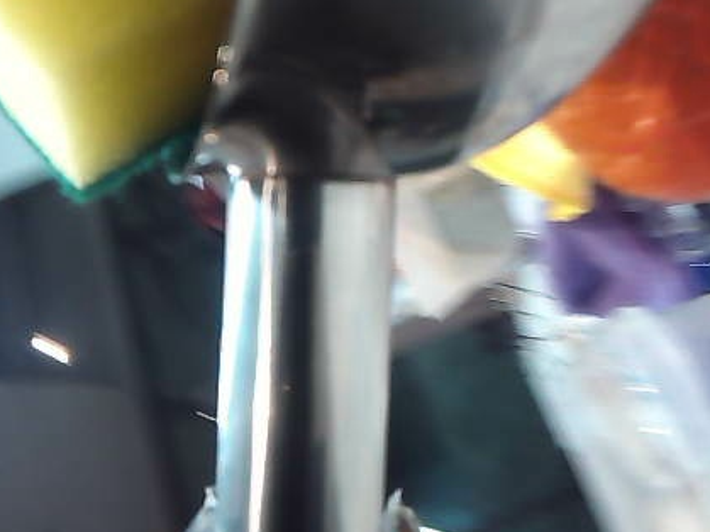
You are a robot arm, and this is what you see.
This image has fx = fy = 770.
The spot at (238, 332) lies at roughly 3.1 inches from the camera.
In terms of distance to the camera, between the spot at (377, 434) and the spot at (416, 265) the larger belongs to the spot at (416, 265).
Straight-line distance, the spot at (171, 109) to the spot at (529, 7): 1.4 inches.
The image puts the spot at (529, 7) at a depth of 2.8 inches.
The distance between the lens and the spot at (371, 454) is 3.2 inches.
